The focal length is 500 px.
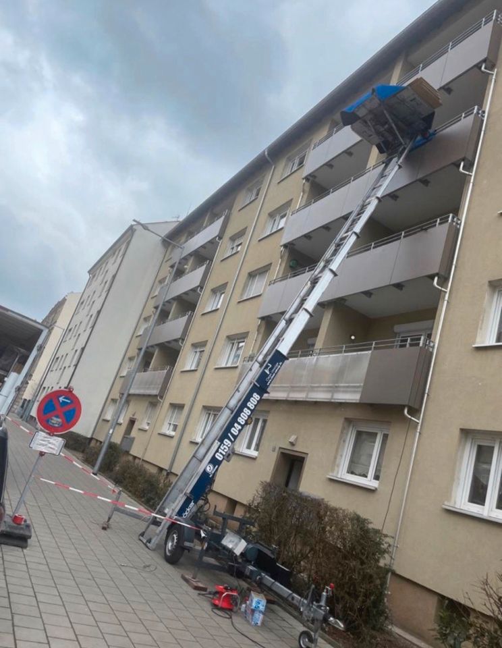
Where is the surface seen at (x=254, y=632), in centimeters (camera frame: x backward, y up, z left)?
(-600, -369, -4)

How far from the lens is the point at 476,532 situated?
7082 millimetres

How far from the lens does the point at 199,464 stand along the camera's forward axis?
848 cm

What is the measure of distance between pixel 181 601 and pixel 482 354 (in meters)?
5.92

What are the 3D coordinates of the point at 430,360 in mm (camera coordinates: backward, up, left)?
(-9078, -667, -3252)

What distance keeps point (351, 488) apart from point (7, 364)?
12.8 metres

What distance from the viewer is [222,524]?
25.7 feet

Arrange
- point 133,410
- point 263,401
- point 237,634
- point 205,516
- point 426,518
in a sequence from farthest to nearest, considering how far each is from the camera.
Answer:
point 133,410 > point 263,401 > point 205,516 > point 426,518 > point 237,634

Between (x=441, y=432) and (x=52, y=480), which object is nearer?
(x=441, y=432)

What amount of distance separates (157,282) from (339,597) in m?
29.0

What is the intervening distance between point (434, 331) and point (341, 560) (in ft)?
15.2

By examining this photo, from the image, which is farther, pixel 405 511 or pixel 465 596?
pixel 405 511

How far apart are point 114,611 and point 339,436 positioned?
6.32 metres

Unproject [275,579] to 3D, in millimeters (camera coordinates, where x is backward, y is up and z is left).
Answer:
(-6934, -3541, -341)

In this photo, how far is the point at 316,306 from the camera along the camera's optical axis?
44.2 ft

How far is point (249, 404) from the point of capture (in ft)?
28.3

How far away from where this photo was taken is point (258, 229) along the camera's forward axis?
1956 cm

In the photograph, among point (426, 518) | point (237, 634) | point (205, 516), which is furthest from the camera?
point (205, 516)

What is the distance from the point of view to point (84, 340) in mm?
34031

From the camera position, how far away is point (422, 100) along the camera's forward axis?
1084 cm

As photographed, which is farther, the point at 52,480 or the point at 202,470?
the point at 52,480

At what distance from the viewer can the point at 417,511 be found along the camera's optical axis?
8.03 meters

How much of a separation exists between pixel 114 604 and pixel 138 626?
0.58m
